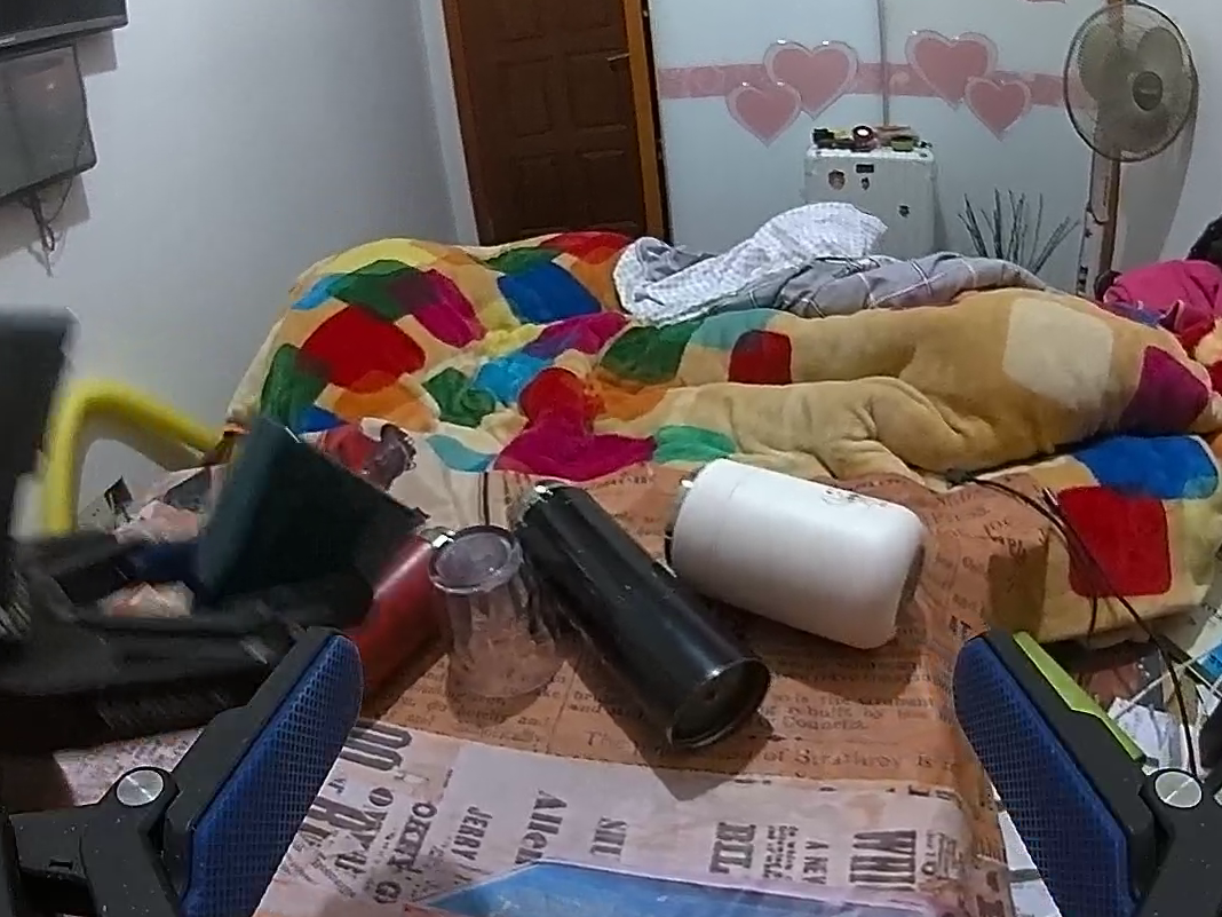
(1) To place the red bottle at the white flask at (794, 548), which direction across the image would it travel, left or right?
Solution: right
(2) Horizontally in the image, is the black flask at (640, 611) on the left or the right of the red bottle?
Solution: right
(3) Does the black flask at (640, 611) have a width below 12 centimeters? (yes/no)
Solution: yes
